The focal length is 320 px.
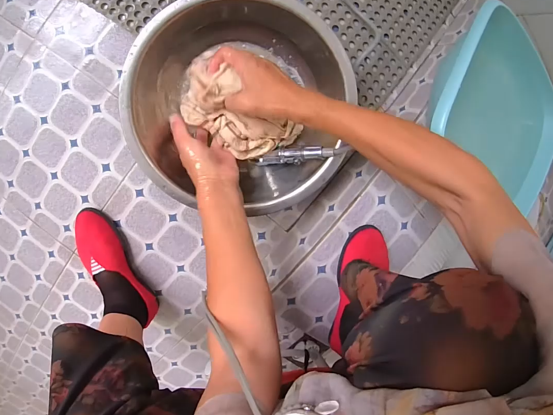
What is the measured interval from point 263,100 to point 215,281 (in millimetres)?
220

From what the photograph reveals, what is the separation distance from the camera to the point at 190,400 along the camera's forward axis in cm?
28.6

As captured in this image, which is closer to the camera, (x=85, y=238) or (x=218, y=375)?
(x=218, y=375)

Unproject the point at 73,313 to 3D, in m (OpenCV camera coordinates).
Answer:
(-0.424, 0.229, 0.551)

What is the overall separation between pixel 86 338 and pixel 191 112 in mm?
359

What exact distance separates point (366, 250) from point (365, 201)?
8.0 centimetres

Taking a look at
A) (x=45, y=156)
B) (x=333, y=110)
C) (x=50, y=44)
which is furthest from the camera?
(x=45, y=156)

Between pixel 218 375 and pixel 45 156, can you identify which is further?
pixel 45 156

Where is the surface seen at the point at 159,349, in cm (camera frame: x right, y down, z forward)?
(-25.3, 32.3, 63.1)

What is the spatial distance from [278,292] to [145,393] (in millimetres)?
291

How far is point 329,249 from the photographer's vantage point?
506 millimetres

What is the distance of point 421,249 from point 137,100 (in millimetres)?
542

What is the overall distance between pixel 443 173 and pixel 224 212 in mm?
256

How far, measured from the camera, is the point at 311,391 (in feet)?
0.76

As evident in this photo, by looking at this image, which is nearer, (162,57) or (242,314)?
(242,314)

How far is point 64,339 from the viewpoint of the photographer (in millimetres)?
282

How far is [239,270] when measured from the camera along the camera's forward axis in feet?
1.20

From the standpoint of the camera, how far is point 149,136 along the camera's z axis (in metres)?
0.44

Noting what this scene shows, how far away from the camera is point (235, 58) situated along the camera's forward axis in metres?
0.37

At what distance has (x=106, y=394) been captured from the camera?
0.23 m

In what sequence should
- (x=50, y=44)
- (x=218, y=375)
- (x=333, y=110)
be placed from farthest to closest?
(x=50, y=44), (x=333, y=110), (x=218, y=375)

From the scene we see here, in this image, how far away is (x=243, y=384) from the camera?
0.25 meters

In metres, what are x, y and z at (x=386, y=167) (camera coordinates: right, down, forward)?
(0.123, -0.044, 0.336)
